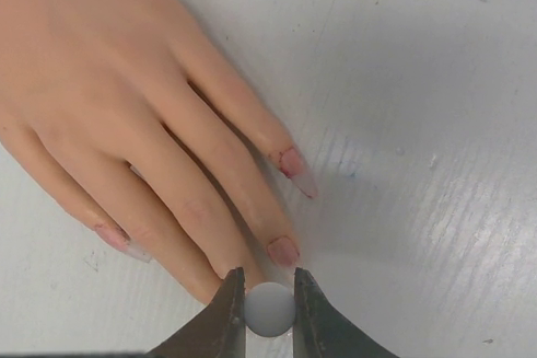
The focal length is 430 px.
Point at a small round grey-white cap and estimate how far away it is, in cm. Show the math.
Pixel: (270, 309)
Edge pixels: (269, 281), (269, 337)
Span in the image = 337 - 281 = 56 px
Physical span: about 1.6 cm
Distance from the camera = focal length * physical span / span in the image = 430 * 1.6 / 56 = 12.3 cm
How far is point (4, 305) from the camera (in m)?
0.20
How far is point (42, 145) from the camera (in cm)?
15.9
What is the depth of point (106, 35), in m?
0.14
